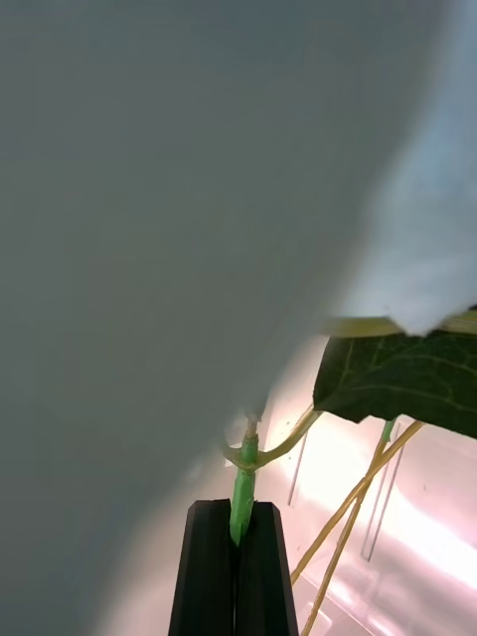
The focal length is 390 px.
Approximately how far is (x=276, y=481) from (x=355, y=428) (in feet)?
0.212

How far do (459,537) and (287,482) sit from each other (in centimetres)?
9.2

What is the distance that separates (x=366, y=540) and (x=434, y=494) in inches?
1.82

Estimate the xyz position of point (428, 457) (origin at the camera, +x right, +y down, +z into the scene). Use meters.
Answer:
(0.089, 0.064, 0.178)

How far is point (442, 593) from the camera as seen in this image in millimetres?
172

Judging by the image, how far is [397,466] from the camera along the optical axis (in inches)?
7.40

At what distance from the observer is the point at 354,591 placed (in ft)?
0.655

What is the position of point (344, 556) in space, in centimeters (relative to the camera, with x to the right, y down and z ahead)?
(5.7, 12.7, 20.5)

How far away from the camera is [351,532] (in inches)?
7.99

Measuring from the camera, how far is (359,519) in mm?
200

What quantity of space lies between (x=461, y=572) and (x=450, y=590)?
1.1 cm

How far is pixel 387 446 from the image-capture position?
0.191 meters

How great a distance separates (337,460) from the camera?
0.209m

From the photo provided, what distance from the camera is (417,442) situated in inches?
7.15

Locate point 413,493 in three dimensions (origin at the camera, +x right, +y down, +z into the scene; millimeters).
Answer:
(84, 83, 182)

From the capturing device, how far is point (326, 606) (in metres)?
0.202
